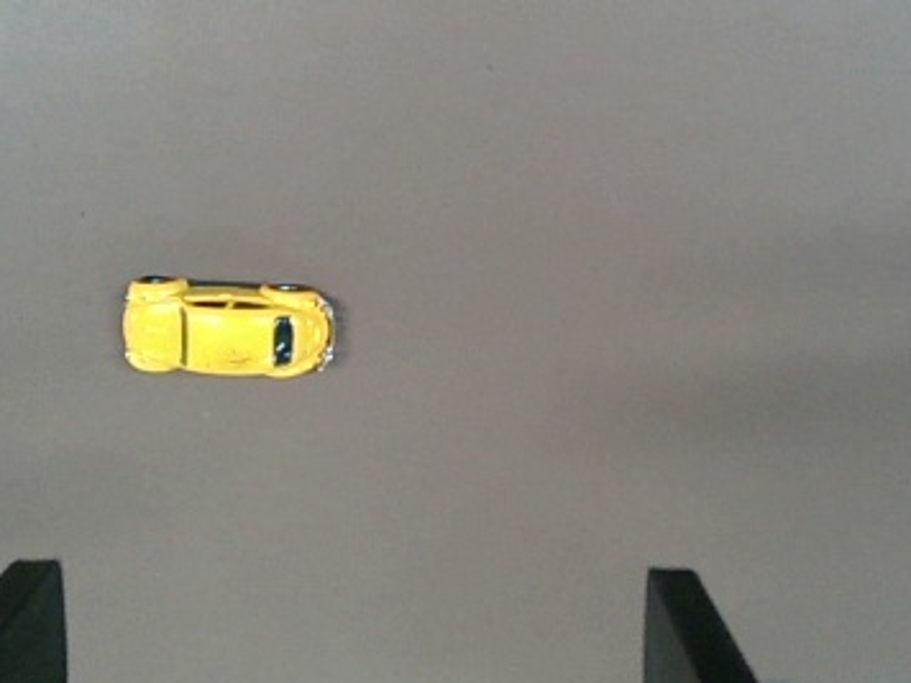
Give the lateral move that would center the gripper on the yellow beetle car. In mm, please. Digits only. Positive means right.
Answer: -111
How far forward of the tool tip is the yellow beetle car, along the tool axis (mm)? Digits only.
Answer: 333
